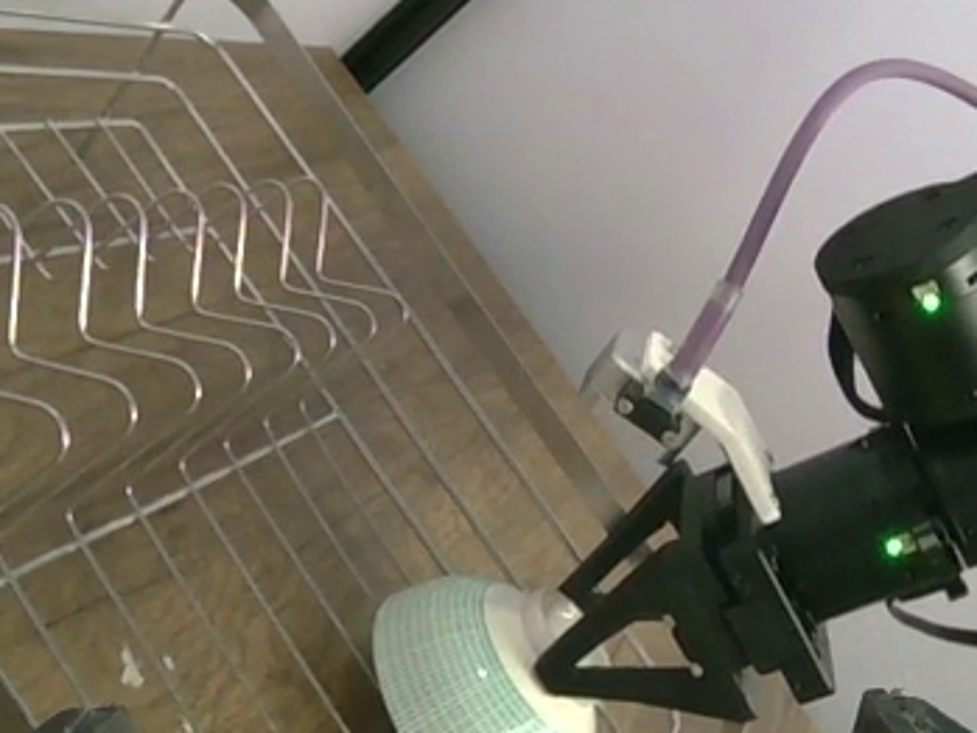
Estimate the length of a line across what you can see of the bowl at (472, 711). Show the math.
True span ~ 6.2 cm
Endpoints: (397, 725), (559, 697)
Apparent span = sqrt((559 - 397)**2 + (725 - 697)**2) = 164 px
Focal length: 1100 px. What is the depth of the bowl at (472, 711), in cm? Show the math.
Distance from the camera = focal length * true span / apparent span = 1100 * 6.2 / 164 = 41.6 cm
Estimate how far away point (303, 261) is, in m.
0.623
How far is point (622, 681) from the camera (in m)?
0.400
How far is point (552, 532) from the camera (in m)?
0.669
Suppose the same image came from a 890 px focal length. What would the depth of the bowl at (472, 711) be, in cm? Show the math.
Distance from the camera = focal length * true span / apparent span = 890 * 6.2 / 164 = 33.6 cm
